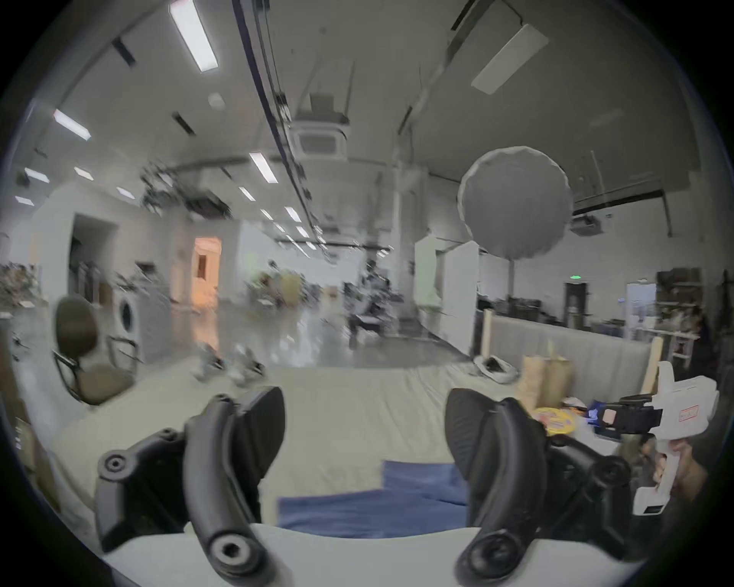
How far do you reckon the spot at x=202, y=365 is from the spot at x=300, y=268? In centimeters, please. 674 centimeters
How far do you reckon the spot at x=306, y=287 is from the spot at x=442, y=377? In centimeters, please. 666 centimeters
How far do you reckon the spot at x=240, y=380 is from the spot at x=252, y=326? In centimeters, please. 429 centimeters
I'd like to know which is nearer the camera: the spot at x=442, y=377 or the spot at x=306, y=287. the spot at x=442, y=377
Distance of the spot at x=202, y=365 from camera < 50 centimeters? nope
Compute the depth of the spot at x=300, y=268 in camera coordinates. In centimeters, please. 729 centimeters
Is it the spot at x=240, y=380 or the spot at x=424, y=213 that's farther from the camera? the spot at x=424, y=213
